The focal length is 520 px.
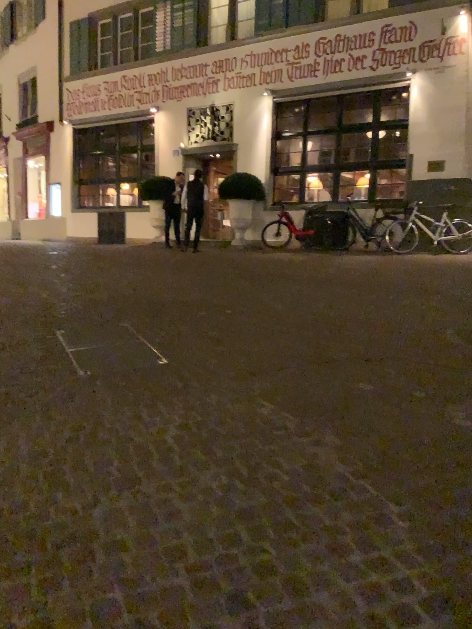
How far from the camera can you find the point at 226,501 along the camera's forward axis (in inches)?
88.1

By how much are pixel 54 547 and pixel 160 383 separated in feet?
5.50

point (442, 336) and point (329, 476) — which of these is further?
point (442, 336)

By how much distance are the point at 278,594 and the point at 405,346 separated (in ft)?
9.71

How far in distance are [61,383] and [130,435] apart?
966mm

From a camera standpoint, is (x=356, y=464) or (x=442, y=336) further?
(x=442, y=336)

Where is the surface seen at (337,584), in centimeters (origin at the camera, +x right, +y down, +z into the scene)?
(35, 94, 178)

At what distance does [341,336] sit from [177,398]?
74.5 inches

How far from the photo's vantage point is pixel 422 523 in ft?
6.89

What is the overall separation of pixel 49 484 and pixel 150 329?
260 centimetres

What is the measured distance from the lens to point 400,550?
1941 mm

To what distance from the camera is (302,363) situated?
3.98 m

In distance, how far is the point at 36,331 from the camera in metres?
4.72

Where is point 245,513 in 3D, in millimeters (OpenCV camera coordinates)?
(45, 849, 2158)

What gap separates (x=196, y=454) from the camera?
103 inches

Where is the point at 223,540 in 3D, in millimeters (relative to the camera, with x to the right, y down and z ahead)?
(-43, 888, 1995)

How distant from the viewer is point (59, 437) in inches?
110

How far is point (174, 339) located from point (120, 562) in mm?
2792

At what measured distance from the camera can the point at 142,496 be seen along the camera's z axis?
2266 millimetres

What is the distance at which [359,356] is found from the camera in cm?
414
